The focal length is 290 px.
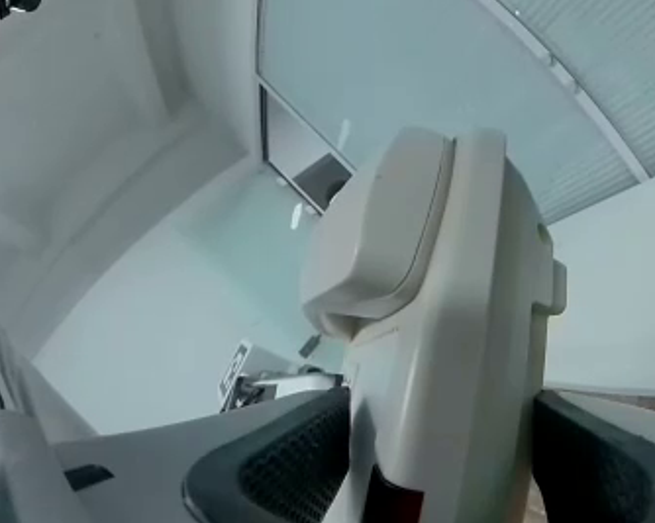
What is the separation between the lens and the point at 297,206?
2.35m

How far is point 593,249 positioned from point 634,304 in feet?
0.78

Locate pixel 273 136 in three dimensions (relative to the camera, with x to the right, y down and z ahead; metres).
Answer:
(-0.421, -0.882, 2.115)

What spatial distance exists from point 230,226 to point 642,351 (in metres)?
2.34

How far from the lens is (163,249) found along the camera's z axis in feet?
7.12

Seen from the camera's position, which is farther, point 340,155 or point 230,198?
point 230,198

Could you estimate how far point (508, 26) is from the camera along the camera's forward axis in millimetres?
504

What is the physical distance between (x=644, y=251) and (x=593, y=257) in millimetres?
147

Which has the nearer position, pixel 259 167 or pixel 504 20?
pixel 504 20

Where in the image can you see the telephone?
(440, 314)

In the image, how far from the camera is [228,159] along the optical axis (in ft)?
7.74

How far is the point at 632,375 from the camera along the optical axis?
26.2 centimetres

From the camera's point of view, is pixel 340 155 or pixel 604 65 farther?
pixel 340 155

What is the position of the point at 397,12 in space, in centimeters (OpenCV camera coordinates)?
(15.4, -76.4, 72.7)

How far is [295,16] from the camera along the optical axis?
1045 millimetres

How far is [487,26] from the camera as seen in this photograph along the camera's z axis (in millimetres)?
556

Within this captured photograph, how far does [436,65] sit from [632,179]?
68.3 cm

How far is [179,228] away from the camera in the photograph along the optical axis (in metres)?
2.21
